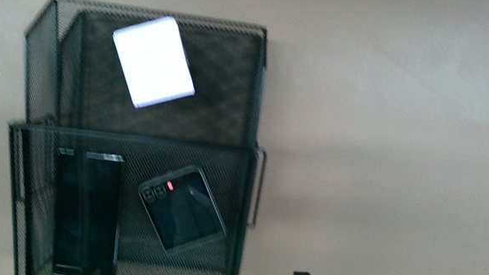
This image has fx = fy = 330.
The range from the camera to the phone @ (179, 202) is 34.7 cm.
The phone @ (179, 202) is approximately 7.2 cm in width.
